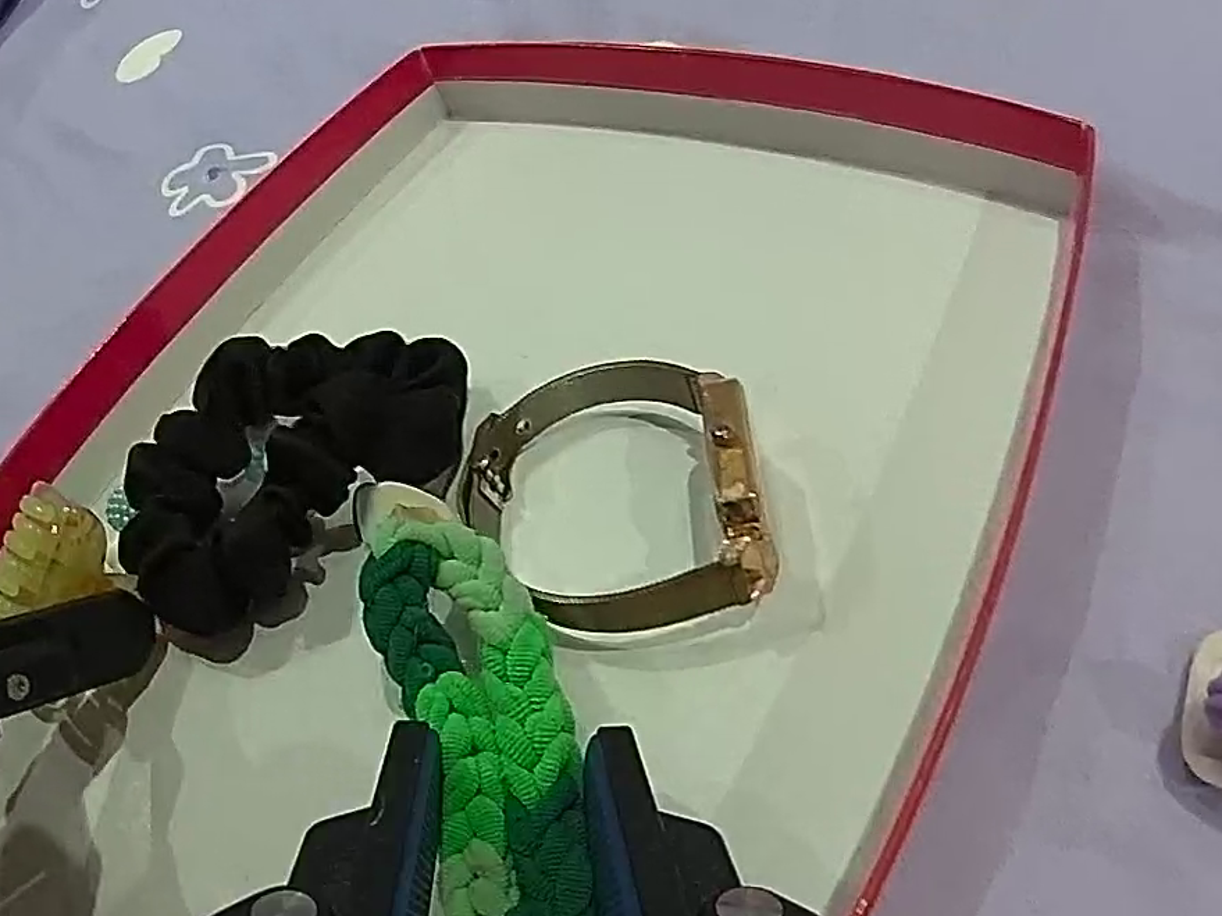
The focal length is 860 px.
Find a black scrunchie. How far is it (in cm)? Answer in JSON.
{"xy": [277, 466], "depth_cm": 17.0}
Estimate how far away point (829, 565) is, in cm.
14.4
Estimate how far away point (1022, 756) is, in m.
0.114
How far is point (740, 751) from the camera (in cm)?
13.1
